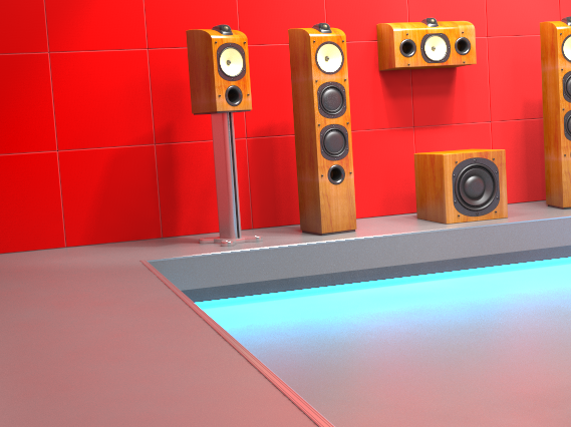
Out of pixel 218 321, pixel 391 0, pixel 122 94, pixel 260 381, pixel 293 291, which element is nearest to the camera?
pixel 260 381

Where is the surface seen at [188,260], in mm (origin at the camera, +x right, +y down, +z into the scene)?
(-437, 209, 3998)

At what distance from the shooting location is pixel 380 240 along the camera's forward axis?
427cm

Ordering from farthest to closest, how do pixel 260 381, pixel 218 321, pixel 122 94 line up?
pixel 122 94
pixel 218 321
pixel 260 381

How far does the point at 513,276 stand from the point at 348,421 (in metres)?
2.19

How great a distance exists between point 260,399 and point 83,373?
20.5 inches

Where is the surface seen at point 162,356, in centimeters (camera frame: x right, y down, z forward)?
(-31, 36, 225)

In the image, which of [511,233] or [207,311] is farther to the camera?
[511,233]

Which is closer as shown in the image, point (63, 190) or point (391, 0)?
point (63, 190)

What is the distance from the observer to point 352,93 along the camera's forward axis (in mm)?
5006

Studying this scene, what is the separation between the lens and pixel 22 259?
4.27m

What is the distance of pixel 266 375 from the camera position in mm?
2002

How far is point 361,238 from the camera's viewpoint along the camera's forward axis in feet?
13.9

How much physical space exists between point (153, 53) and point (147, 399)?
3.06 metres

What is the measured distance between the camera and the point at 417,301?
3.92 metres

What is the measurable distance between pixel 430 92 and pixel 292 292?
5.19ft

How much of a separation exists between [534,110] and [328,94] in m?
1.62

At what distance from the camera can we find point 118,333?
254 centimetres

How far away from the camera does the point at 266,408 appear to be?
1.78 m

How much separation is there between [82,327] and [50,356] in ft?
1.09

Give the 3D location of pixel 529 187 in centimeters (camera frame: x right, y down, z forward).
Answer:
(148, -16, 538)

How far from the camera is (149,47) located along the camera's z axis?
4.66 metres

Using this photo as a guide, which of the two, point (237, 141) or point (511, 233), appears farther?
point (237, 141)
